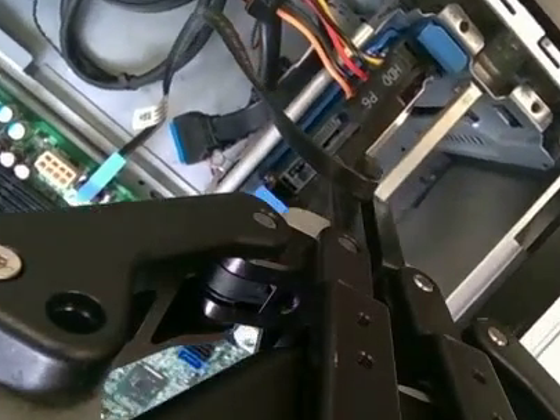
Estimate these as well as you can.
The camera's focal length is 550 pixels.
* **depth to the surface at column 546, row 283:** 6.7 inches
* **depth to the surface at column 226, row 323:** 4.3 inches
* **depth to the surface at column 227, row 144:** 10.1 inches
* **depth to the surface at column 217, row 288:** 4.2 inches
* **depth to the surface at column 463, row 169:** 11.3 inches
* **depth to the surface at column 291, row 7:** 6.9 inches
